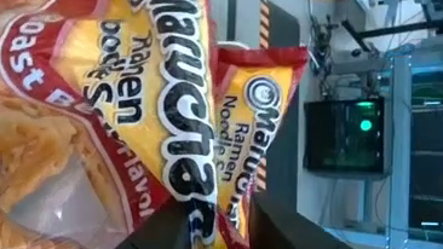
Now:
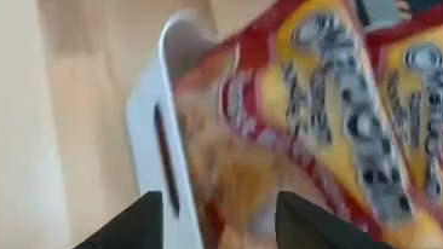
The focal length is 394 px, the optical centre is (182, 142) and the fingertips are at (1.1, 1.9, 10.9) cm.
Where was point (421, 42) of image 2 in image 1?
[266, 77]
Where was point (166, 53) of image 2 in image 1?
out of view
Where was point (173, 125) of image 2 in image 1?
out of view
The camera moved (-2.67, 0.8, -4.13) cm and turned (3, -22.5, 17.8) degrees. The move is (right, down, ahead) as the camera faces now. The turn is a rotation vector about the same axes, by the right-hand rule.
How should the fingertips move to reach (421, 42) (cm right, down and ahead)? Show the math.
In image 1: (266, 77)
Lens distortion: small
Corrected for the turn = (266, 77) rotated by (-3, 22.5, -17.8) degrees = (421, 36)
Parallax in y = 36 - 42 = -6 px, too small to triangulate
Estimated depth ~ 24.5 cm
Right of the camera ~ 15.0 cm
Down from the camera ~ -6.3 cm
Offset = (right, down, depth) - fingertips = (15.0, -6.3, 24.5) - (1.1, 1.9, 10.9) = (13.9, -8.2, 13.6) cm
Between the fingers? no
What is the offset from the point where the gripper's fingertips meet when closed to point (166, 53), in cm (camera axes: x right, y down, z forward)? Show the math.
In image 1: out of view, so can't triangulate
Estimated depth ~ 19.6 cm
Right of the camera = (x - centre x) * depth / focal length = (166 - 182) * 19.6 / 394 = -0.8 cm
Down from the camera = (y - centre y) * depth / focal length = (53 - 142) * 19.6 / 394 = -4.4 cm
Offset = (right, down, depth) - fingertips = (-0.8, -4.4, 19.6) - (1.1, 1.9, 10.9) = (-1.9, -6.3, 8.7) cm
Between the fingers? no
